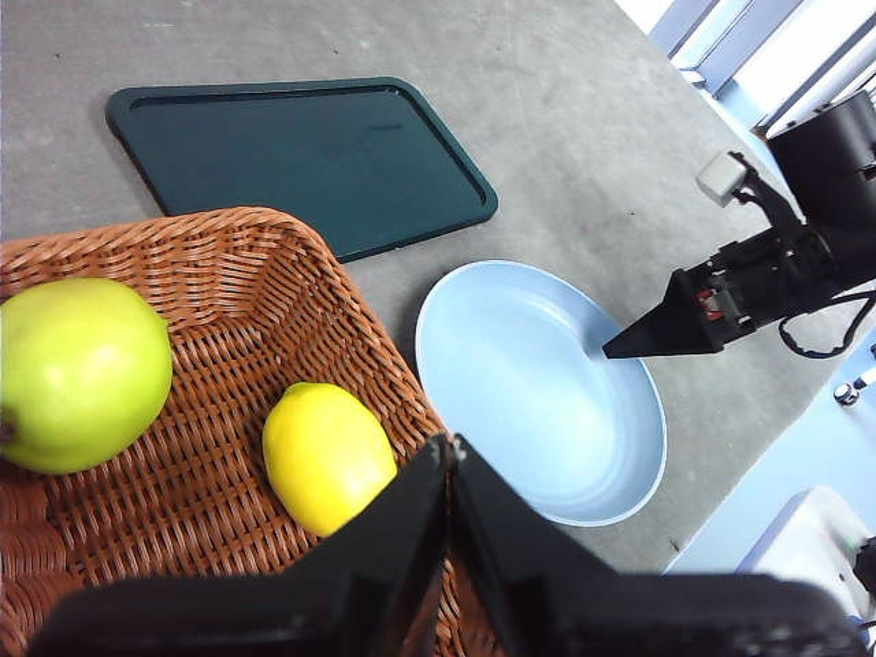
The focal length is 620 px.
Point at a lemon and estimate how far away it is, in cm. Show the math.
Pixel: (330, 456)
Edges: (278, 496), (366, 408)
Size in the image = √((366 − 278)² + (496 − 408)²) = 124 px
Real size ≈ 5.6 cm
Depth = focal length × real size / size in the image = 620 × 5.6 / 124 = 28.0 cm
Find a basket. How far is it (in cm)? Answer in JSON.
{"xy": [248, 262], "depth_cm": 34.2}
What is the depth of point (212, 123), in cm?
43.9
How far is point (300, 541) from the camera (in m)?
0.300
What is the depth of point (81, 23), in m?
0.439
